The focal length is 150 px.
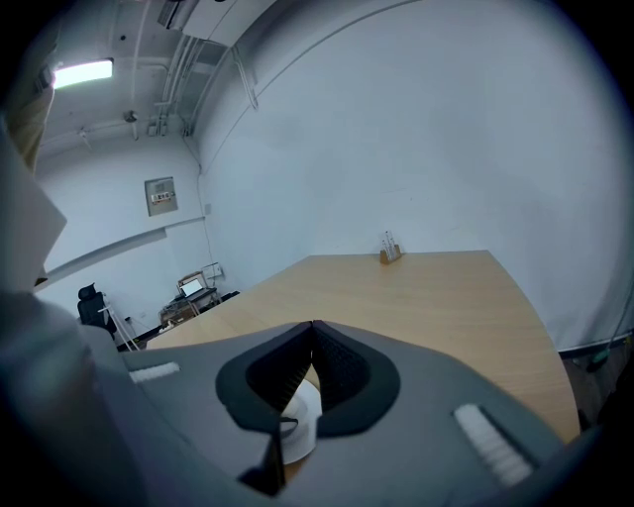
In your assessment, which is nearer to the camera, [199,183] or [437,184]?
[437,184]

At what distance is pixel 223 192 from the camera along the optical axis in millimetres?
1427

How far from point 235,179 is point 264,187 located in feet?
1.53

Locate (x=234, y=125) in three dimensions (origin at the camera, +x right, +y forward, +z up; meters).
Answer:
(-0.748, 1.018, 1.144)

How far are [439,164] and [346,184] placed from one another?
414mm

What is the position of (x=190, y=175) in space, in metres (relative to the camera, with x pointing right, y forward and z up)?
(-1.805, 1.636, 1.080)

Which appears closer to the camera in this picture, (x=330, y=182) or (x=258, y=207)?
(x=330, y=182)

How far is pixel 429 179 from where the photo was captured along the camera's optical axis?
0.47 m

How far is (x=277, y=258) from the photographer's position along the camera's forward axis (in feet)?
3.94

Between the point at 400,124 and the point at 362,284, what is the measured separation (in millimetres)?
656

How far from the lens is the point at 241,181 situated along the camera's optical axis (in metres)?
1.18

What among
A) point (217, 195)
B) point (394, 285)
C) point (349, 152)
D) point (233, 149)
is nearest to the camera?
point (394, 285)

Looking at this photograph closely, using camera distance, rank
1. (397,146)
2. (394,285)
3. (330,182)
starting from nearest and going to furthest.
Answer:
(394,285), (397,146), (330,182)

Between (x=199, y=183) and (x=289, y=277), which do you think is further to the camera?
(x=199, y=183)

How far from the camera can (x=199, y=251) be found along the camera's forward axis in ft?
6.09

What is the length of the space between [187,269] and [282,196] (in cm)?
189.7

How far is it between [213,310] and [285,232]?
0.68 metres

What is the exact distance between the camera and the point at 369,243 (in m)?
0.72

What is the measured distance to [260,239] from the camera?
4.138 feet

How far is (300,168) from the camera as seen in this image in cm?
80.4

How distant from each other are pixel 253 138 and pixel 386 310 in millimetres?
1349

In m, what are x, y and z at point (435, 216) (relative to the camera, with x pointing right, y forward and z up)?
(0.476, 0.501, 0.139)

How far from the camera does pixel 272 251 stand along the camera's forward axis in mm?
1208
